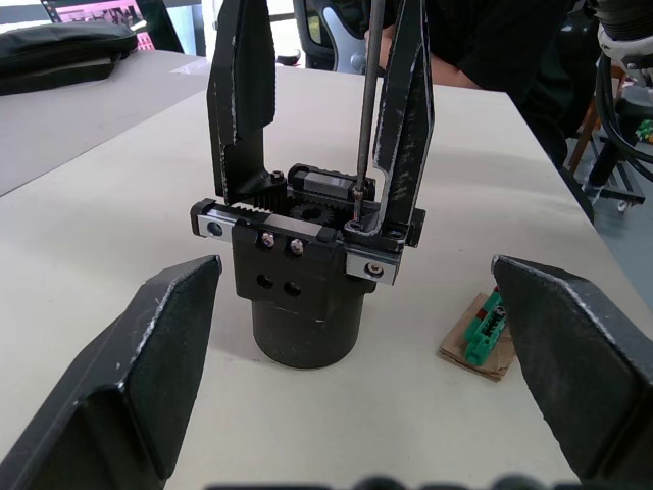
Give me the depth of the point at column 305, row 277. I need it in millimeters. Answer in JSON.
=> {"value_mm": 129}
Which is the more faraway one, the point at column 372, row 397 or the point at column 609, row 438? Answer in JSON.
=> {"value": "point at column 372, row 397"}
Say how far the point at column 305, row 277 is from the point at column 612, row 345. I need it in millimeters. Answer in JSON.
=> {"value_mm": 86}
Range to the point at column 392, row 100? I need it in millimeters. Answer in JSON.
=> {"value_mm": 107}
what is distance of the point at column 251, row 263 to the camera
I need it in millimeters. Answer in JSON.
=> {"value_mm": 134}
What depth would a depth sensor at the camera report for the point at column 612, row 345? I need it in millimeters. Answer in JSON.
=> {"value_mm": 61}
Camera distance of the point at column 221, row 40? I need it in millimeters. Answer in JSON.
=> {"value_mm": 117}
